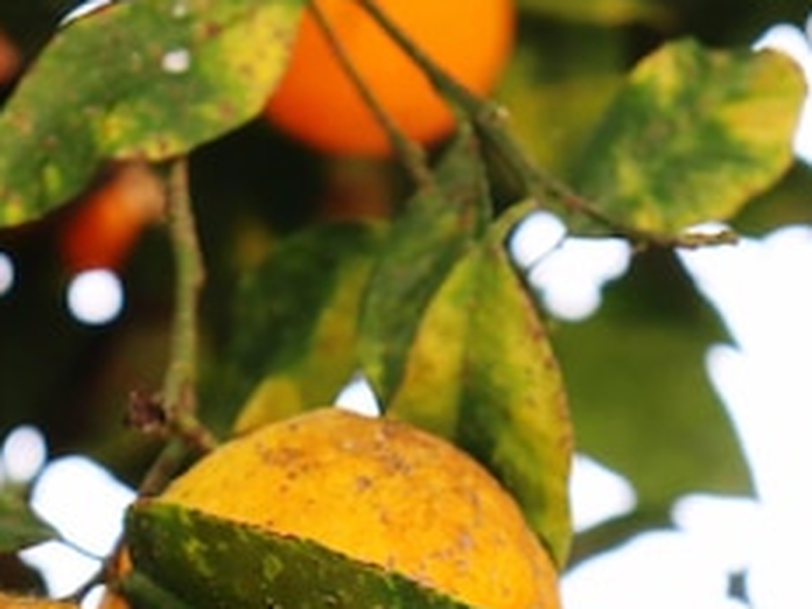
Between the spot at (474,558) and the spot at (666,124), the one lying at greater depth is the spot at (666,124).
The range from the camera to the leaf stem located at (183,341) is 0.71m.
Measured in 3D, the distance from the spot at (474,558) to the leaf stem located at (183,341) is 0.08m.
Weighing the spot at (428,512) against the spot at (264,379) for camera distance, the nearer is the spot at (428,512).
